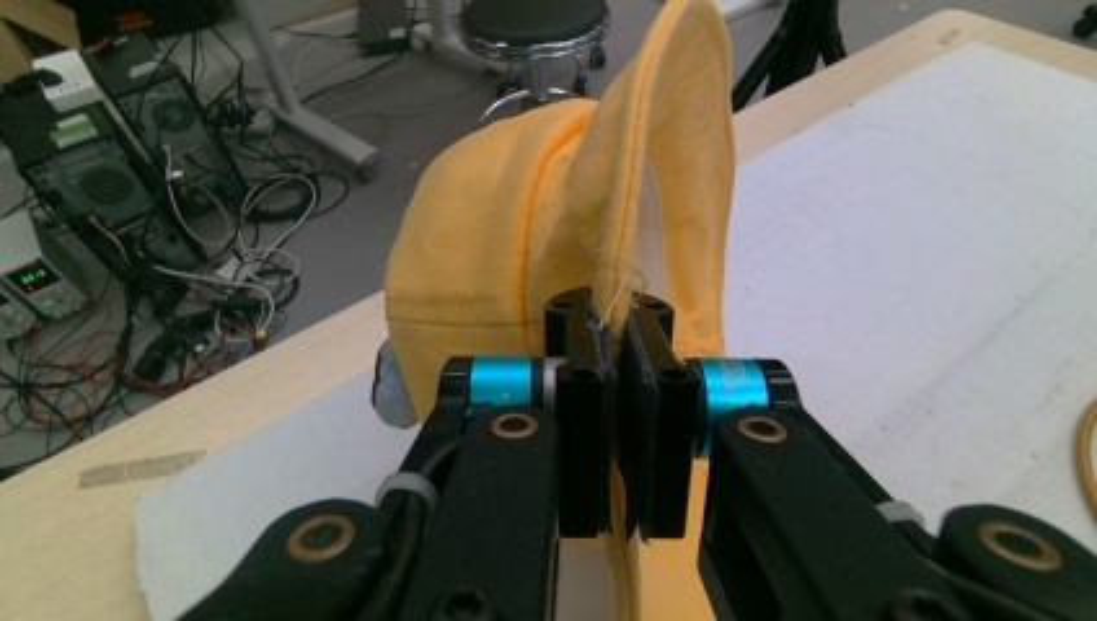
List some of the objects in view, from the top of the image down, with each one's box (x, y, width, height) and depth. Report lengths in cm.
- black tripod: [732, 0, 114, 111]; 130.1 cm
- black computer tower: [80, 34, 166, 181]; 121.9 cm
- black computer tower: [0, 88, 204, 199]; 105.3 cm
- grey power supply: [0, 212, 88, 106]; 116.0 cm
- grey power supply: [0, 287, 36, 55]; 119.8 cm

